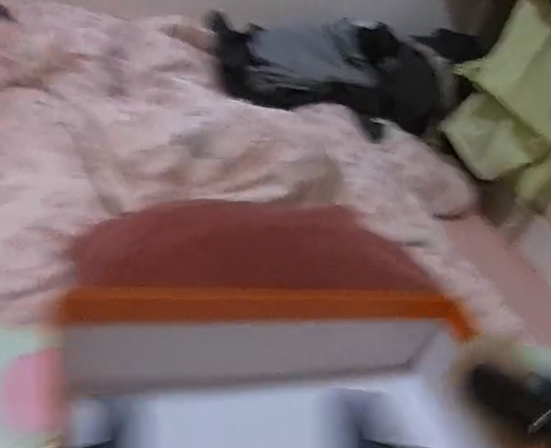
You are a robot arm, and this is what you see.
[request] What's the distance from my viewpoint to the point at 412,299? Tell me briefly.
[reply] Relative to the camera, the point at 412,299 sits at a depth of 28.6 cm.
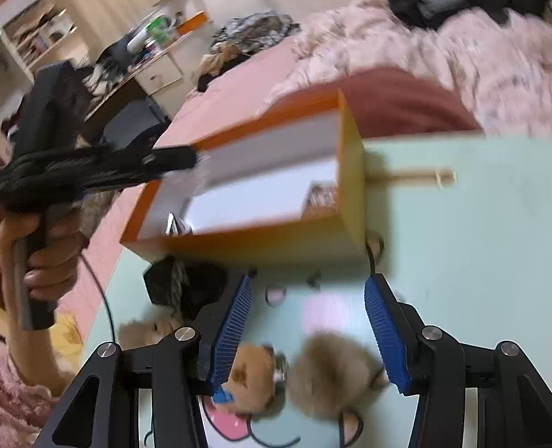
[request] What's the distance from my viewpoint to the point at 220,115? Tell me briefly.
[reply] Relative to the camera, the point at 220,115 sits at a depth of 92.0 cm.
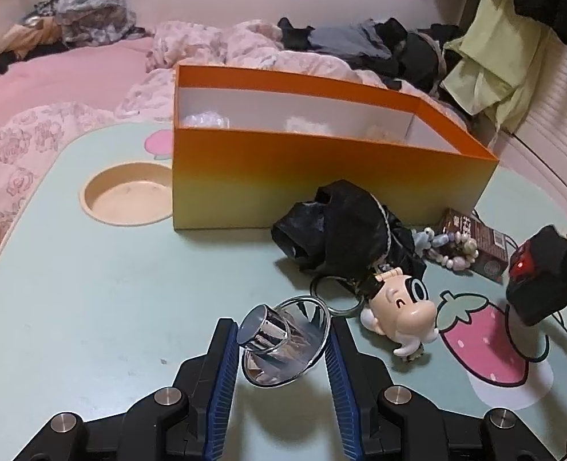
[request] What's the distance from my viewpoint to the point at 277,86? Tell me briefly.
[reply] Relative to the camera, the point at 277,86 sits at a depth of 28.4 cm.
